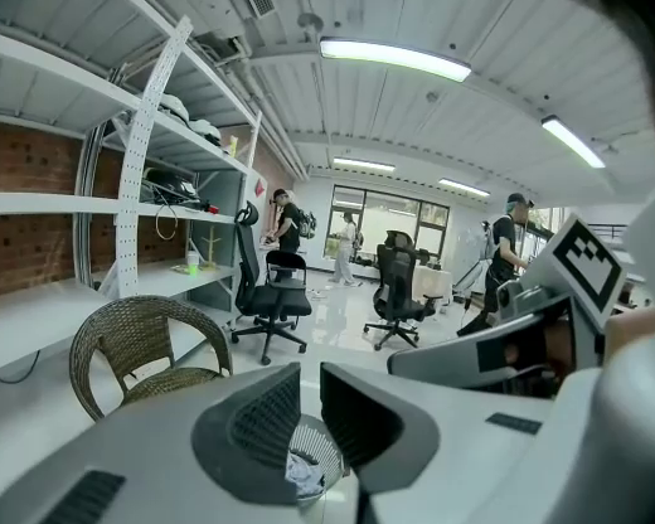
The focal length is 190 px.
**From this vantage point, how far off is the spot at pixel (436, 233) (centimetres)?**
About 522.6 cm.

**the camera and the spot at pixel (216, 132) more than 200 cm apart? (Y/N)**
N.

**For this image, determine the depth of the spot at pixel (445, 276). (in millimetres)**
About 2718 mm.

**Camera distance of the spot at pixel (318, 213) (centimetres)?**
About 519.7 cm.

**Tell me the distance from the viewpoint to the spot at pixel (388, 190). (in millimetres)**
About 5117 mm.

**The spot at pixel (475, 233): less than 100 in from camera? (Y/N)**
N.

